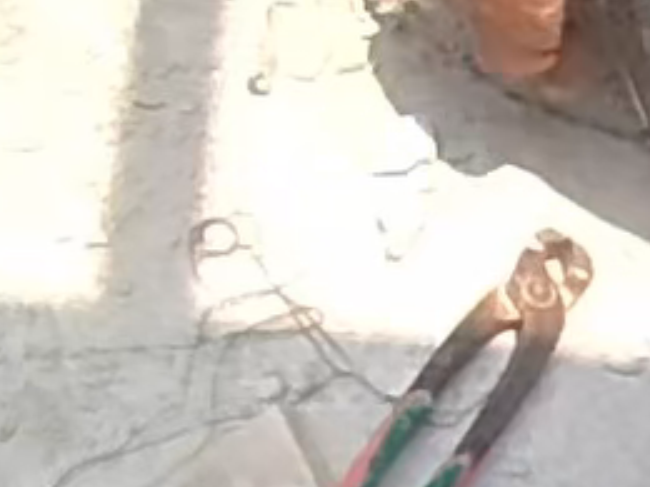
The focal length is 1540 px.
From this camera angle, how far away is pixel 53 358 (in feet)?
2.058

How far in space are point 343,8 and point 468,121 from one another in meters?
0.081

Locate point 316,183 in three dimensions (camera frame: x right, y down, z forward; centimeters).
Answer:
(-0.4, -2.6, 66.3)

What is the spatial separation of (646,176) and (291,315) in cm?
16.6

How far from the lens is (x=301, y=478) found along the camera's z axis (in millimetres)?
584

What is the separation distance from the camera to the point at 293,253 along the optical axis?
2.135 ft

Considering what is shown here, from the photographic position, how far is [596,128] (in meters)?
0.682

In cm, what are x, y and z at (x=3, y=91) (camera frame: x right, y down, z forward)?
(-14.1, -6.7, 67.7)

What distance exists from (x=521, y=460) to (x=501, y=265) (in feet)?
0.273

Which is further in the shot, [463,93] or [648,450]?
[463,93]

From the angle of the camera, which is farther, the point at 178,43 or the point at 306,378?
the point at 178,43

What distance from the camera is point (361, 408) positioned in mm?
620

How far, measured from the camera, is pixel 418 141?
0.671 m

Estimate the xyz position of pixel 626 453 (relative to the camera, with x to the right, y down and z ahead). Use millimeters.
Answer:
(120, 84, 613)

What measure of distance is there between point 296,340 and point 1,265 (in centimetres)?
12.8

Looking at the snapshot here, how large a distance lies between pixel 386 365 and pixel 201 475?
3.71 inches

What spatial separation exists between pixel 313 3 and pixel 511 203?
0.441 ft

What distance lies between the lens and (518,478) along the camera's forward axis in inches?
23.96

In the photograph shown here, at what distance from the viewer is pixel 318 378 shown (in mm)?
623

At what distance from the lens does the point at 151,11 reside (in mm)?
701
